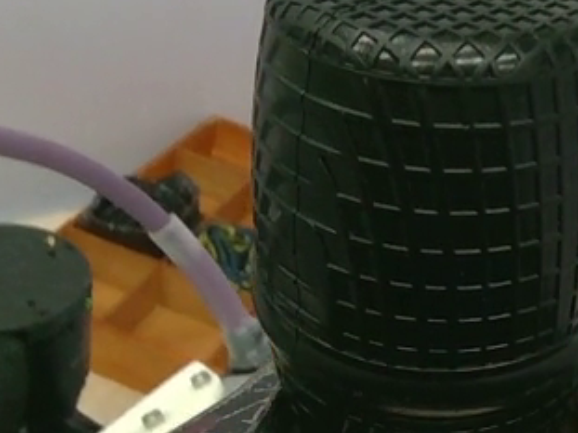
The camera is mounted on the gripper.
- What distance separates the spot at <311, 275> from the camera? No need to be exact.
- roughly 9 centimeters
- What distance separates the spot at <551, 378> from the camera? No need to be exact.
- roughly 9 centimeters
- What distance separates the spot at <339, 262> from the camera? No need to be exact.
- roughly 9 centimeters
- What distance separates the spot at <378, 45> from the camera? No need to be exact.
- roughly 7 centimeters
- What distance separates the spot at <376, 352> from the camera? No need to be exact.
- roughly 9 centimeters
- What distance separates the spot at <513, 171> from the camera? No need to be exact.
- roughly 8 centimeters
